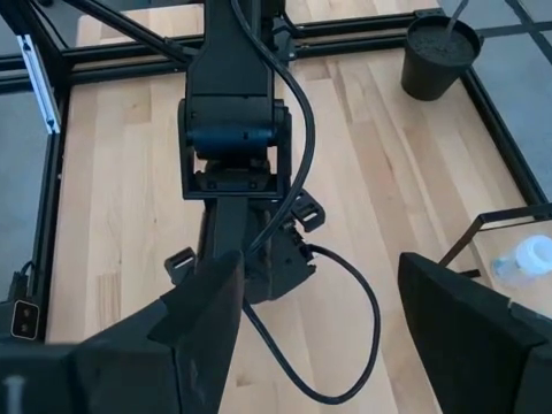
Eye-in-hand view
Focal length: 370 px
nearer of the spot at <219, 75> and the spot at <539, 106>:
the spot at <219, 75>
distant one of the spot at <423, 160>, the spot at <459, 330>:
the spot at <423, 160>
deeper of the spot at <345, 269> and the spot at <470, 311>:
the spot at <345, 269>
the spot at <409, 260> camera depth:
0.099 metres
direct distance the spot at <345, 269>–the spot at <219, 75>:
0.349 metres
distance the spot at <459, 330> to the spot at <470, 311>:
0.006 metres
